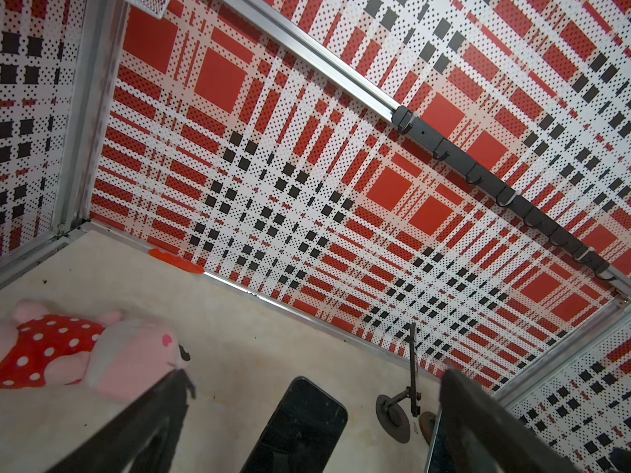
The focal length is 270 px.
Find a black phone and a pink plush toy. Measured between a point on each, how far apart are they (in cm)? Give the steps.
Black phone: at (304, 429), depth ≈ 27.5 cm
Pink plush toy: at (43, 349), depth ≈ 27.8 cm
Difference in the image plane ≈ 28.4 cm
Depth difference = 27.8 - 27.5 = 0.3 cm
Total distance = sqrt(difference in the image plane^2 + depth difference^2) = sqrt(28.4^2 + 0.3^2) = 28.4 cm
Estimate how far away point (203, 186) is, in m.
0.538
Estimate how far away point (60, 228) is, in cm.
50.6
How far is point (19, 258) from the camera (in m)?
0.430
